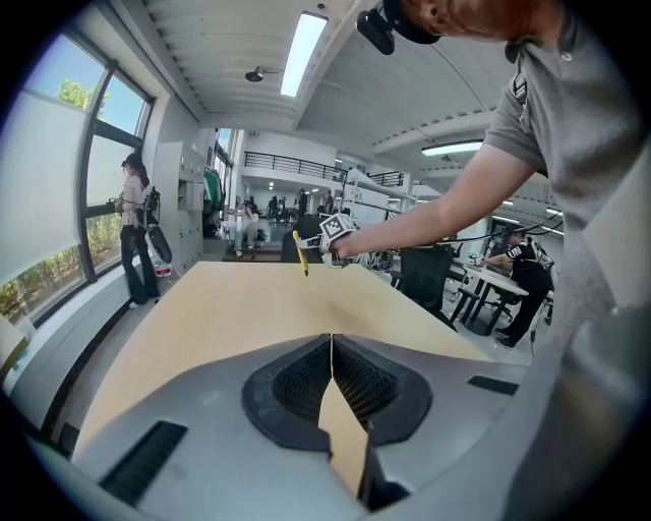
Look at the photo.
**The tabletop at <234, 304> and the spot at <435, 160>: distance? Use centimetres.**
463.7 centimetres.

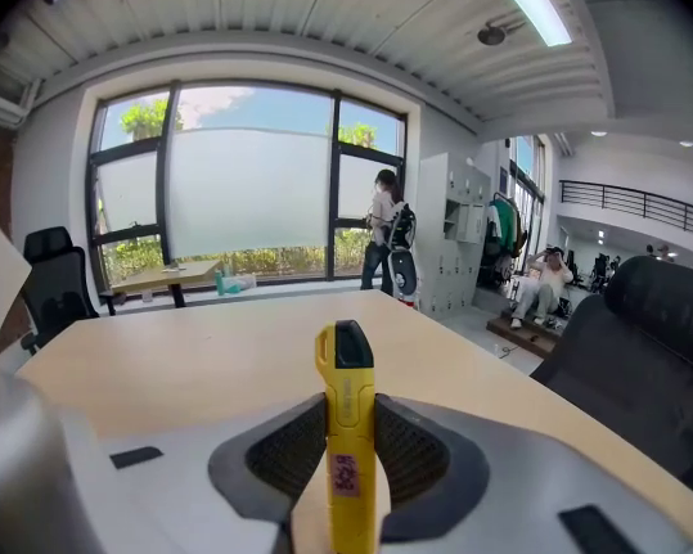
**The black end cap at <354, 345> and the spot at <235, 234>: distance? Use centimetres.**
214.9 centimetres.

